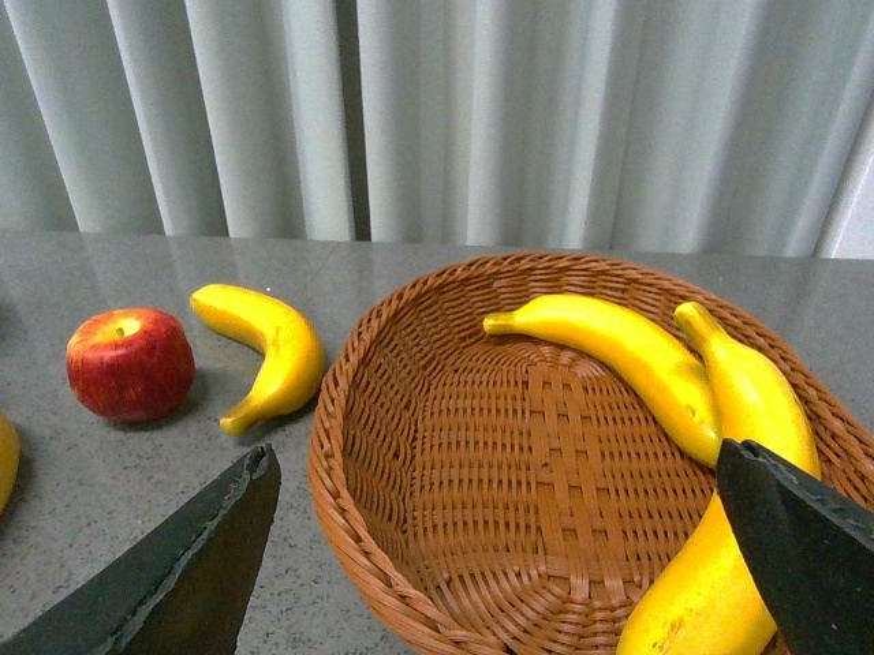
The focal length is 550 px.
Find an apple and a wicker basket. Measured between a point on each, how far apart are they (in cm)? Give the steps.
Apple: pixel (129, 355), depth: about 31.9 cm
Wicker basket: pixel (505, 497), depth: about 28.5 cm
Difference in the image plane: about 23.0 cm
Depth difference = 31.9 - 28.5 = 3.4 cm
Straight-line distance = sqrt(difference in the image plane^2 + depth difference^2) = sqrt(23.0^2 + 3.4^2) = 23.2 cm
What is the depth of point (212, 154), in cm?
63.5
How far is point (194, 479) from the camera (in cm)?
30.6
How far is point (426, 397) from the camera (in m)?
0.352
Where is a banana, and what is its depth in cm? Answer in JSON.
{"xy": [250, 317], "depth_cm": 39.9}
